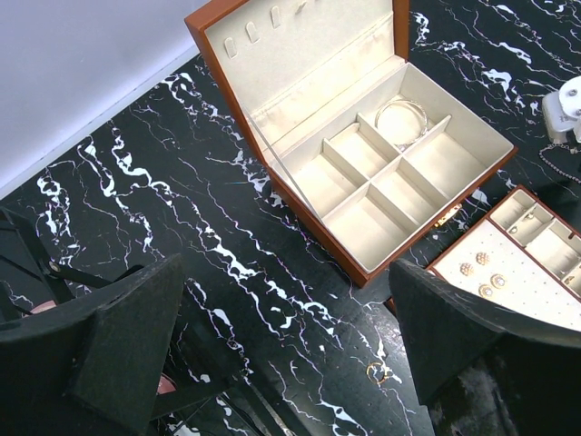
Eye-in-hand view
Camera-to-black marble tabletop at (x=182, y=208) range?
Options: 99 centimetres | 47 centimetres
47 centimetres
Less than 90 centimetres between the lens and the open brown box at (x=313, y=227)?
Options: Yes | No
Yes
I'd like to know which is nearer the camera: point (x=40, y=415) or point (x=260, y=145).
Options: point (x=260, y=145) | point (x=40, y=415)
point (x=40, y=415)
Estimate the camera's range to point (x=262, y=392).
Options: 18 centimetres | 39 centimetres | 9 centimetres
39 centimetres
